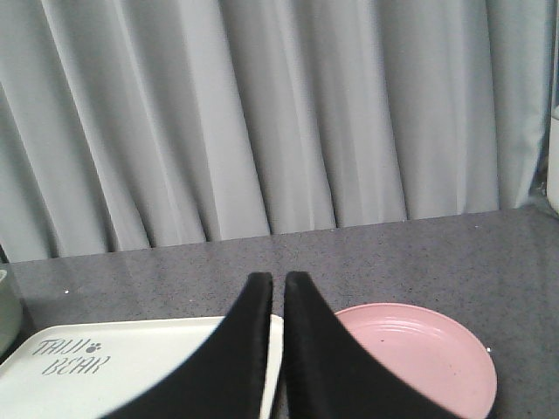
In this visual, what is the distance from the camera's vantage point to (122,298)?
2.336 ft

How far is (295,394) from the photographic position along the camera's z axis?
8.3 cm

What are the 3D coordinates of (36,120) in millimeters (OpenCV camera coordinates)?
(-453, -145, 811)

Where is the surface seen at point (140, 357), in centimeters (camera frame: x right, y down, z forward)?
(-17.6, 20.3, 55.2)

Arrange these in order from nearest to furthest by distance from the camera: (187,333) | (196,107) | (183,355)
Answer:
1. (183,355)
2. (187,333)
3. (196,107)

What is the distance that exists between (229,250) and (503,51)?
571 mm

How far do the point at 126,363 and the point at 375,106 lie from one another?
21.00 inches

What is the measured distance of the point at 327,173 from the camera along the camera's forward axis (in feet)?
2.60

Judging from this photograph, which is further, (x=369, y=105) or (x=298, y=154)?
(x=298, y=154)

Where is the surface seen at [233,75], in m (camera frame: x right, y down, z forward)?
(-0.077, -0.206, 0.730)

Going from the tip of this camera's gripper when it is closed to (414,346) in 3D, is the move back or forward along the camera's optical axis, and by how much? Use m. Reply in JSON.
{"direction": "forward", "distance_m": 0.358}

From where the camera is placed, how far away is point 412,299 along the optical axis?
0.57m

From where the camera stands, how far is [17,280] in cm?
85.1

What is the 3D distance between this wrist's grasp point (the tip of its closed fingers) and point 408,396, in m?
0.06

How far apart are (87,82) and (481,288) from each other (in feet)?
2.35

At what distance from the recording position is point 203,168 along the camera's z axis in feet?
2.69

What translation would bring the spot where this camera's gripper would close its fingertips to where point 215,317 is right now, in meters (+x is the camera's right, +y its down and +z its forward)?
(-0.087, 0.134, 0.472)

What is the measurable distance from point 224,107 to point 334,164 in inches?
8.79

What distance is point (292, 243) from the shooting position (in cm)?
79.2

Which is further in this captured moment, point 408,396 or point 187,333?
point 187,333

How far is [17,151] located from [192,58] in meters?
0.42

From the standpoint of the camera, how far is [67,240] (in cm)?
90.8

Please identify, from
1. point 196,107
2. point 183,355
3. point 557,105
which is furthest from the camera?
point 196,107

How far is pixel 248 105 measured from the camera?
0.77 meters

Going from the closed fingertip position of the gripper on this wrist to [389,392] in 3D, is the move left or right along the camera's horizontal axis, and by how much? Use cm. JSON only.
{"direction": "right", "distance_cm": 1.6}

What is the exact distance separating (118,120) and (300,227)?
39.8 cm

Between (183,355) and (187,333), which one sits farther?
(187,333)
